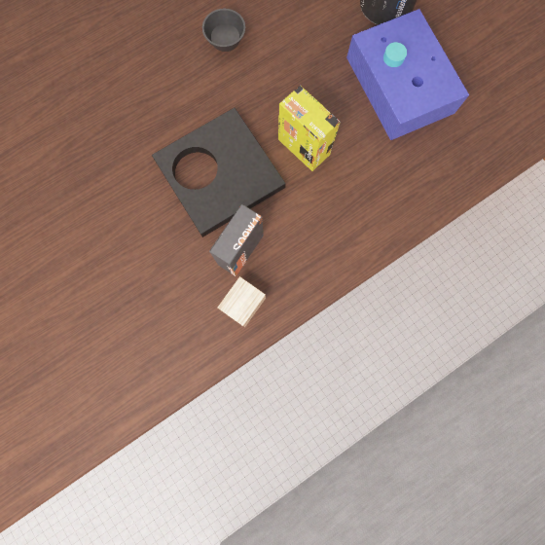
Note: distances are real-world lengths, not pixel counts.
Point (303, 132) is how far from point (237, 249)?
about 14.0 centimeters
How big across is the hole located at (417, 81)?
about 1.3 centimeters
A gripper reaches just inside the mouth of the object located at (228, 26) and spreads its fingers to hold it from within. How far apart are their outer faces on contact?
about 4.7 centimeters
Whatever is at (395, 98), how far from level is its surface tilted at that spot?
about 0 deg
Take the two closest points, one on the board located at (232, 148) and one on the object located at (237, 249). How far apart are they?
about 1.4 centimeters
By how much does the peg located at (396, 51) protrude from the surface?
about 1.0 centimeters
